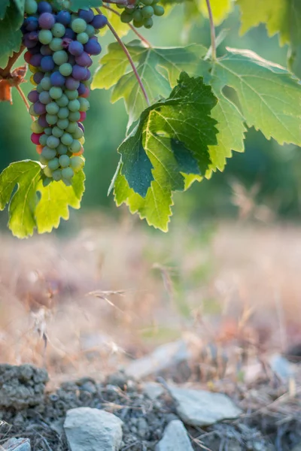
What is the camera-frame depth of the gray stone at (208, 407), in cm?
173.6
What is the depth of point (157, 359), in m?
2.095
